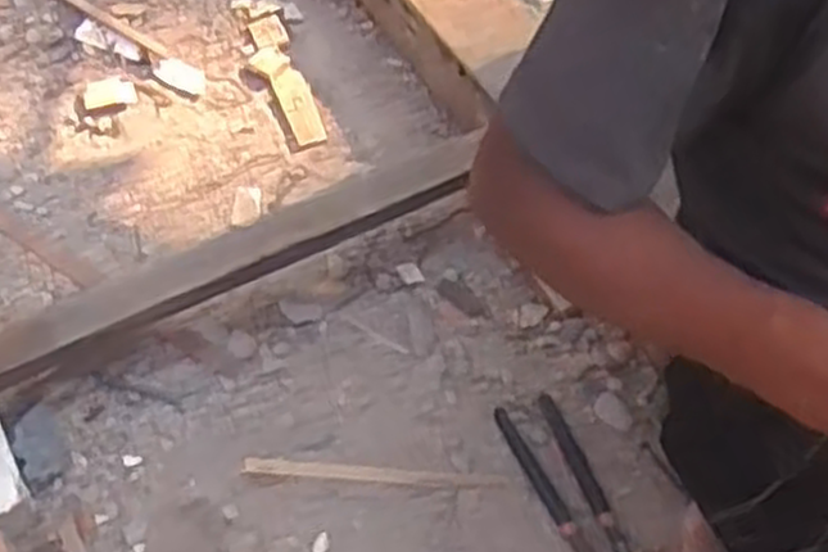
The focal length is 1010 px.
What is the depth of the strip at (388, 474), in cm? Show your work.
Endpoints: (242, 466), (503, 484)
Actual size ≈ 22.4 cm
Apparent size = √((503 - 242)² + (484 - 466)²) = 262 px
Depth = focal length × actual size / apparent size = 1010 × 22.4 / 262 = 86.4 cm
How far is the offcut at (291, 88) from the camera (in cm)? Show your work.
Endpoints: (249, 12), (307, 149)
Actual size ≈ 16.6 cm
Apparent size = √((307 - 249)² + (149 - 12)²) = 149 px
Depth = focal length × actual size / apparent size = 1010 × 16.6 / 149 = 112.5 cm
